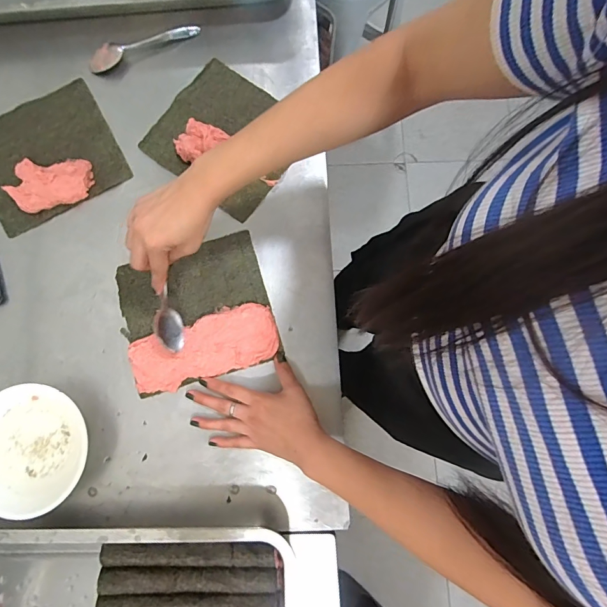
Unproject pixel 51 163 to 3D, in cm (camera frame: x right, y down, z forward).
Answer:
(-36.2, -20.1, 50.1)

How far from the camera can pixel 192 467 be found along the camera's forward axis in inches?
18.34

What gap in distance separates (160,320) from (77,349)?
0.140 m

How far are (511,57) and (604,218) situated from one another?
0.140 metres

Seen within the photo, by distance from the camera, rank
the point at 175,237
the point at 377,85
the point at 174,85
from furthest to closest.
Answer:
the point at 174,85 → the point at 175,237 → the point at 377,85

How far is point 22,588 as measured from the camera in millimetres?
427

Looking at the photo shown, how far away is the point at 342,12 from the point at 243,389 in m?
1.102

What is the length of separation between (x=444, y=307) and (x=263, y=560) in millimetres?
383

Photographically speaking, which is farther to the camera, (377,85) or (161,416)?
(161,416)

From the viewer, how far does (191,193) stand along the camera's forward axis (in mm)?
348

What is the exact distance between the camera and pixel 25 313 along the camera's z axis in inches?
18.68

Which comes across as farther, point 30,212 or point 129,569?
point 30,212

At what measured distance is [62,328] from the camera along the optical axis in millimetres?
480

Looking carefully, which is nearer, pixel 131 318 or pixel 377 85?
pixel 377 85

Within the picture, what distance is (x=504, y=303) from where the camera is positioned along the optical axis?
18.7cm

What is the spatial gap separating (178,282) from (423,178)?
121.5 cm

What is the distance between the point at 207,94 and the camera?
0.541 m

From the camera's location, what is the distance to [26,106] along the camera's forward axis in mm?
501

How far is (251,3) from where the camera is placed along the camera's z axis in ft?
1.846

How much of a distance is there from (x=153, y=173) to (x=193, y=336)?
24.4 centimetres

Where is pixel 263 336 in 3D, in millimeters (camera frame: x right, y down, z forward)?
(-55, 43, 497)

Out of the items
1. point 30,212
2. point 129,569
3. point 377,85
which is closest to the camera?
point 377,85

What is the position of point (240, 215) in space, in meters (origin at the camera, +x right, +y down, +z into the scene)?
(-0.092, -0.123, 0.527)
